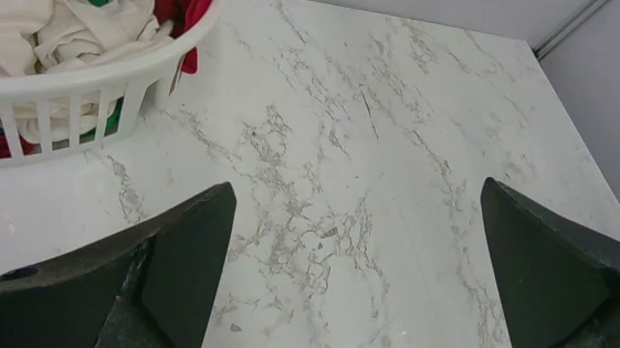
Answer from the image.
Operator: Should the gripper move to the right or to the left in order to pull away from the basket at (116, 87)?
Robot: right
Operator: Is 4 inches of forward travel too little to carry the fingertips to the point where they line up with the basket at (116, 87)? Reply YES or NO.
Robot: YES
